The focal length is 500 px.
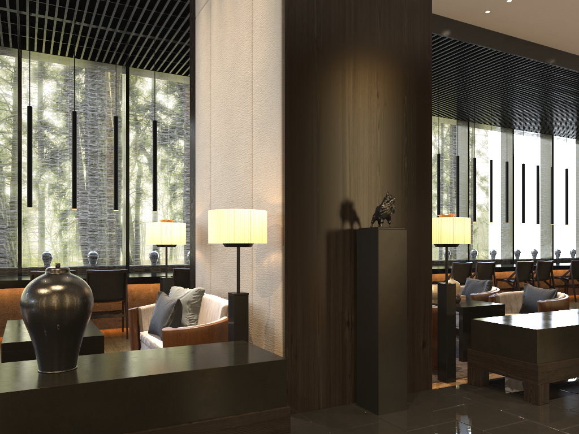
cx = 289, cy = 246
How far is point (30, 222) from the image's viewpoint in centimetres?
732

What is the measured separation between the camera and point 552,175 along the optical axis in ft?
35.9

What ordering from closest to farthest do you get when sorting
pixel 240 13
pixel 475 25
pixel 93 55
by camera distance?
pixel 240 13, pixel 475 25, pixel 93 55

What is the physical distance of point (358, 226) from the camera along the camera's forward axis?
11.4 feet

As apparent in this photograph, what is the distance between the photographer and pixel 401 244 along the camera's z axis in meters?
3.30

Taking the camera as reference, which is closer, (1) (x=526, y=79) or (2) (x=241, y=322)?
(2) (x=241, y=322)

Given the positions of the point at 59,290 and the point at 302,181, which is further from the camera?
the point at 302,181

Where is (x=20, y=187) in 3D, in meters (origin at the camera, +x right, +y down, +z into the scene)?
(-3.87, -0.85, 7.21)

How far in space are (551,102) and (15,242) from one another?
9.91m

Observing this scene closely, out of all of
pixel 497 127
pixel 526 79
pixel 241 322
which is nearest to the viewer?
pixel 241 322

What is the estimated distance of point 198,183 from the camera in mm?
4928

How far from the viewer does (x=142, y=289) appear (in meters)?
6.84

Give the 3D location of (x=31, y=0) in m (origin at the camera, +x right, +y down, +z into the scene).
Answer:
(-3.04, -2.90, 5.89)

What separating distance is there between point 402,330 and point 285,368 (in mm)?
1090

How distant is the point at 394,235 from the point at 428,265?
0.68m

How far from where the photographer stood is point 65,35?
7278 millimetres

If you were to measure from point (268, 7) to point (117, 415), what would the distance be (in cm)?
280

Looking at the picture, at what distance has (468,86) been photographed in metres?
8.84

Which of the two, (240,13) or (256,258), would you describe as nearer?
(256,258)

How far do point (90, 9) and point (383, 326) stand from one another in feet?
18.0

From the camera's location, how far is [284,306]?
322 cm

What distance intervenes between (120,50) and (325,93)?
533cm

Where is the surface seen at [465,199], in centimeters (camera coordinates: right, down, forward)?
(402, -107, 1143)
